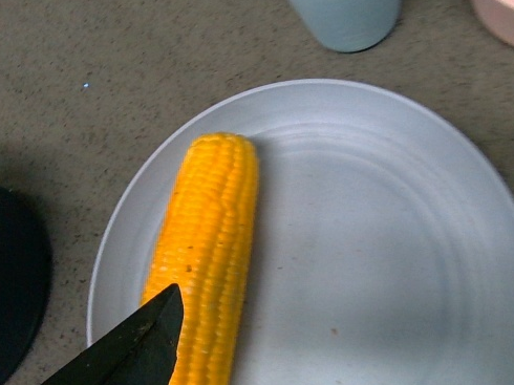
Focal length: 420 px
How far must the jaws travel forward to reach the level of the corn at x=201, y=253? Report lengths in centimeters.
I'd say 8 cm.

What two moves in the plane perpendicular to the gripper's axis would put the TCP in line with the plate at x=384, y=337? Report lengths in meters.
To line the gripper up with the plate at x=384, y=337 in its own frame, it should move 0.03 m to the right and 0.09 m down.

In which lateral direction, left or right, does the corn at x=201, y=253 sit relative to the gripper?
Left for the corn at x=201, y=253.

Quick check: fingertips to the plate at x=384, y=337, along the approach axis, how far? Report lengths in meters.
0.07 m in the pointing direction.

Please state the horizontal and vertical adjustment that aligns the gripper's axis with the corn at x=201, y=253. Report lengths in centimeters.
The sideways and vertical offset from the gripper's axis to the corn at x=201, y=253 is 6 cm to the left and 5 cm down.

